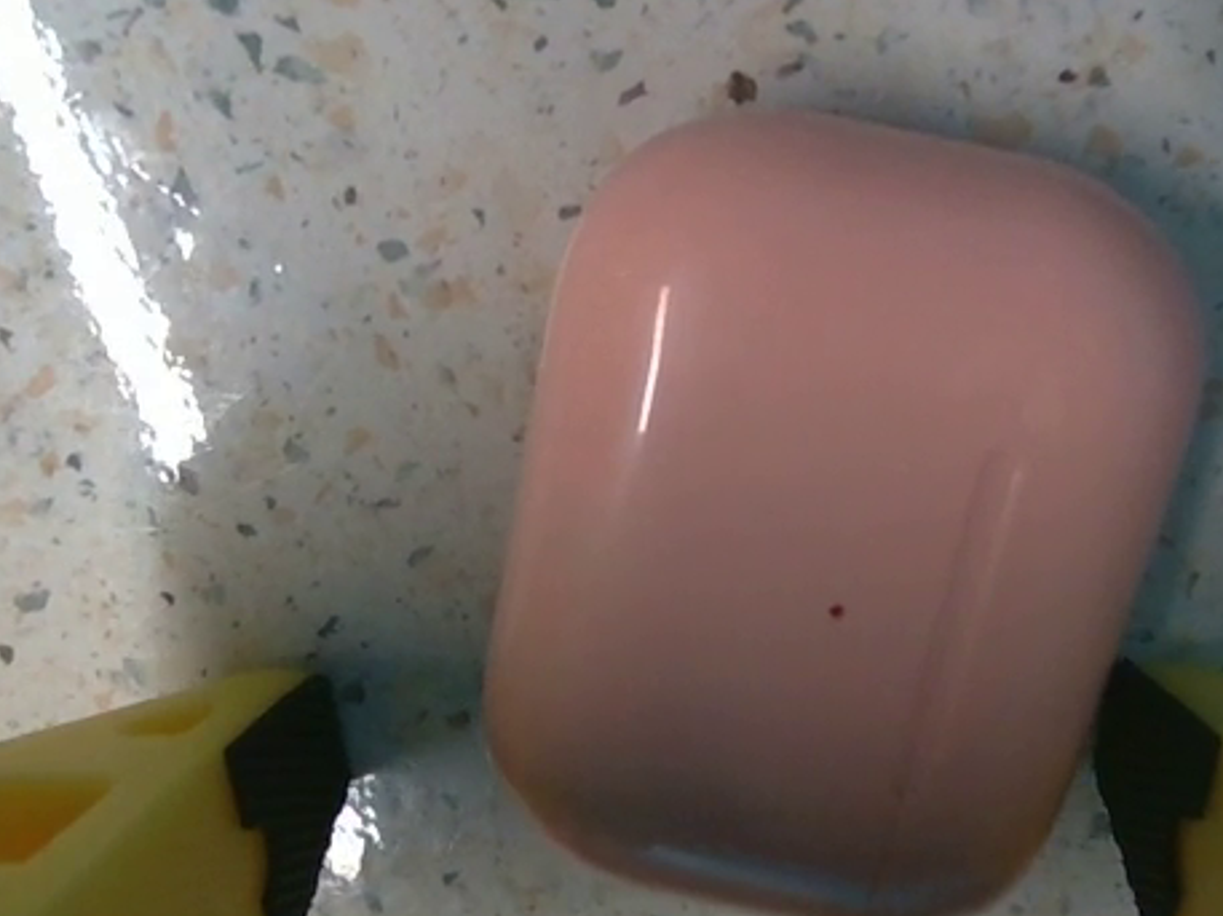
**Question:** Depth to the salmon-pink charging case, please.
**Answer:** About 2.6 inches.

**Question:** What width must the gripper clear to close on the salmon-pink charging case?
**Answer:** Maybe 1.7 inches.

